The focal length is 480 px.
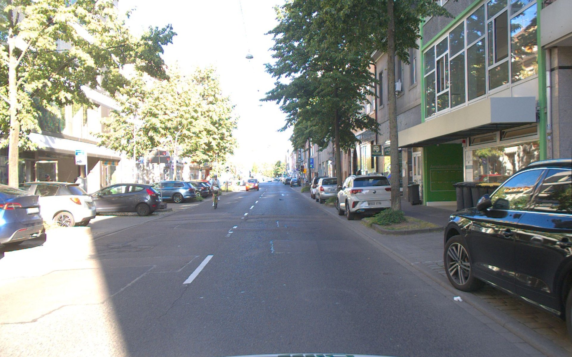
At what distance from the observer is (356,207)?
16790mm

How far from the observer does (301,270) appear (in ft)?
25.6

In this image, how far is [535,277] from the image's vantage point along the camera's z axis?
4.76 m

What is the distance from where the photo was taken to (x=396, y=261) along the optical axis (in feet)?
28.6

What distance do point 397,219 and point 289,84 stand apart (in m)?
13.3

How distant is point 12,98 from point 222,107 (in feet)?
101

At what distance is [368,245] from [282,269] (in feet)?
10.7

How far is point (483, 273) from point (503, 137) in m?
9.57

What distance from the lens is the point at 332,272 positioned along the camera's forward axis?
25.5 ft

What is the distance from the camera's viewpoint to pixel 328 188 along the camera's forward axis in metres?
29.1

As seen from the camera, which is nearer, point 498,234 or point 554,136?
point 498,234

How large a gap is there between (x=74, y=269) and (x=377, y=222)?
8.14m

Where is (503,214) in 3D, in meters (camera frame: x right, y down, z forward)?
(2.38, 0.41, 5.38)

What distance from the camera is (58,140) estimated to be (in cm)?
2718

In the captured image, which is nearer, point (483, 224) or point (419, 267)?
point (483, 224)

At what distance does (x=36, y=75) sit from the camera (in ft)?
44.1

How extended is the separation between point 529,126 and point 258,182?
5117 cm

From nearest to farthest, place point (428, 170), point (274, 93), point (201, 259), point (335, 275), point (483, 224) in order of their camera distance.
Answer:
point (483, 224) → point (335, 275) → point (201, 259) → point (428, 170) → point (274, 93)

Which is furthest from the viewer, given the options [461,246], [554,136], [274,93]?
[274,93]

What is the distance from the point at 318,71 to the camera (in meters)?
22.6

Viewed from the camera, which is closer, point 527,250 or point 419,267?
point 527,250

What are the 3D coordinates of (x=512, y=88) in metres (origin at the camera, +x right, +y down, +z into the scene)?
(6.36, -2.38, 13.76)

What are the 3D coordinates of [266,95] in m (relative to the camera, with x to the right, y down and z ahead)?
(-1.35, -4.23, 26.59)
